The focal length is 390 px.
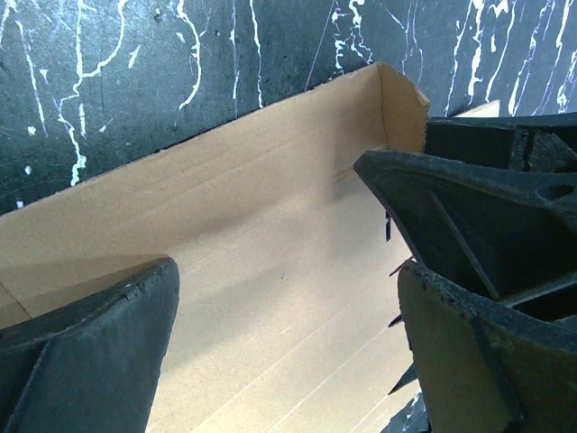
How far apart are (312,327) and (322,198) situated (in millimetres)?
81

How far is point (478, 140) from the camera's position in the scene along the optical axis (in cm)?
17.1

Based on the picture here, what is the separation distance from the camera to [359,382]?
11.45 inches

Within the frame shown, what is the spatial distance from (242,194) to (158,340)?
64 millimetres

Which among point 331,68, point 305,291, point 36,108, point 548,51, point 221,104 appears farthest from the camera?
point 548,51

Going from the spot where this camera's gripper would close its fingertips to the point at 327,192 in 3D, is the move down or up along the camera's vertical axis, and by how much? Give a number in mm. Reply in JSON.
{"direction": "up", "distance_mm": 31}

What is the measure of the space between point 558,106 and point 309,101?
0.315 meters

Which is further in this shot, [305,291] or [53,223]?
[305,291]

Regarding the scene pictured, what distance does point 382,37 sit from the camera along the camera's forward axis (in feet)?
0.590

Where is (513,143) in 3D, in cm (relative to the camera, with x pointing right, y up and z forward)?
(9.5, 3.1, 16.2)

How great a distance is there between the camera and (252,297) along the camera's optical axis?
0.608ft

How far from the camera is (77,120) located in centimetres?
11.3

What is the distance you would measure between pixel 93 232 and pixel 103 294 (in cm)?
3.0

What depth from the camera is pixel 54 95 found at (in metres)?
0.107

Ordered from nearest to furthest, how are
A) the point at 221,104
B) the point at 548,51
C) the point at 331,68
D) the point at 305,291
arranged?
the point at 221,104 < the point at 331,68 < the point at 305,291 < the point at 548,51

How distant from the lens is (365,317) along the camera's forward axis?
0.859ft

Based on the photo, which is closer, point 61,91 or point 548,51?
point 61,91

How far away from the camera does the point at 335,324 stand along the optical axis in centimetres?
24.0

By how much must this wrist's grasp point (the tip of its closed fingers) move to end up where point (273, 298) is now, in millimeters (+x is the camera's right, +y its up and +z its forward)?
(-6, -22, 46)

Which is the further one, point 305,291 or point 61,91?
point 305,291

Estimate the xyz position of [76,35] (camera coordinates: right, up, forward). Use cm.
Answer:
(-5.7, 4.9, 10.6)

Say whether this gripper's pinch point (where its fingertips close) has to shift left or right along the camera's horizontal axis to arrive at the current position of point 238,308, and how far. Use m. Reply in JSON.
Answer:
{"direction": "left", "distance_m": 0.022}

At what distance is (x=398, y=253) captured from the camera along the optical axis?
26.0 centimetres

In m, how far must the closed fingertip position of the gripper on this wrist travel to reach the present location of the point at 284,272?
0.045

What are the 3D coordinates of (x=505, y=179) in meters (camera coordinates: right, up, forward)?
(0.073, 0.012, 0.129)

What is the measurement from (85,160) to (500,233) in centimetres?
14.0

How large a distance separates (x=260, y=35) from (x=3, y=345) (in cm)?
12.0
